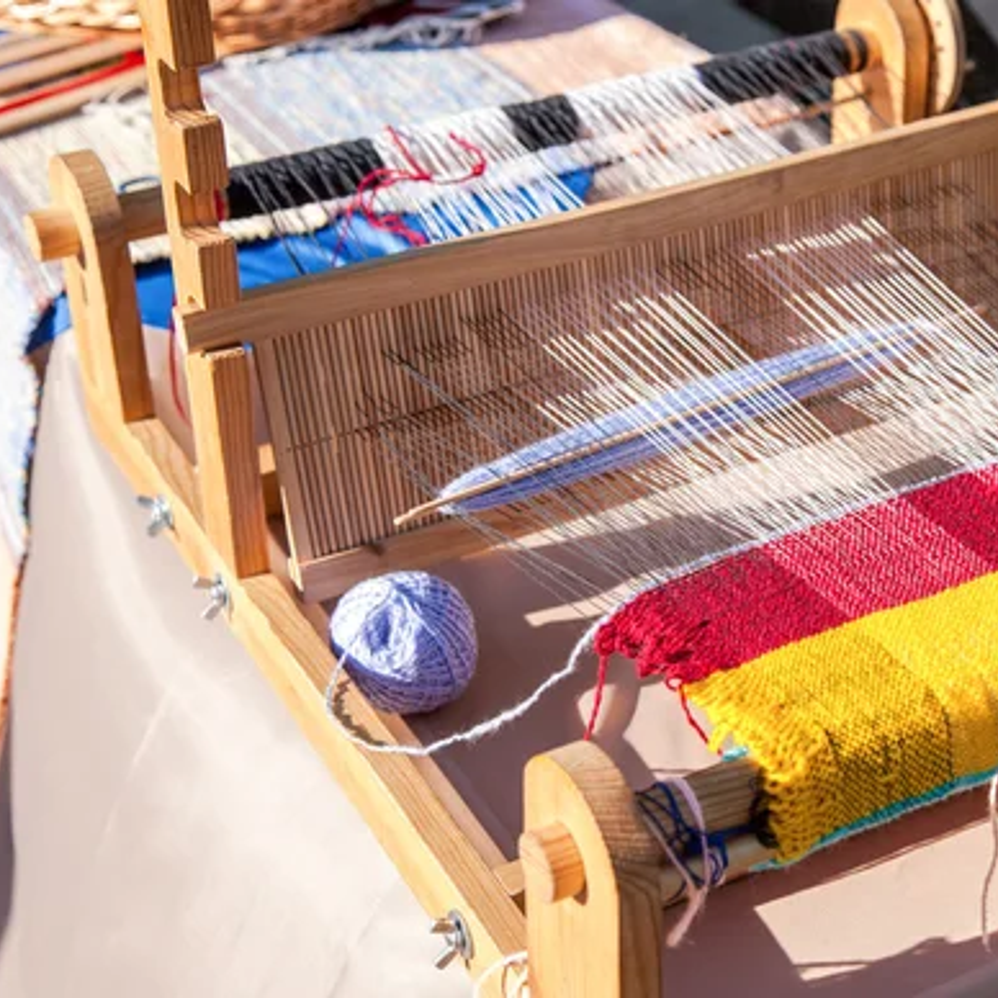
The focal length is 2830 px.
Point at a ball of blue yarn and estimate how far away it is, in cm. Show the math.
Pixel: (405, 641)
Opposite edges: (343, 598), (466, 685)
Apparent span = sqrt((466 - 343)^2 + (685 - 598)^2) = 151 px
Actual span: about 6.8 cm
Distance from the camera = focal length * actual span / apparent span = 2830 * 6.8 / 151 = 127.4 cm
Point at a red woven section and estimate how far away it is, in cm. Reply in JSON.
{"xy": [947, 538], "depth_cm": 123.8}
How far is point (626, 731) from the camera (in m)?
1.321
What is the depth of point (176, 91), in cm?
121.5
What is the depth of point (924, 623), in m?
1.178
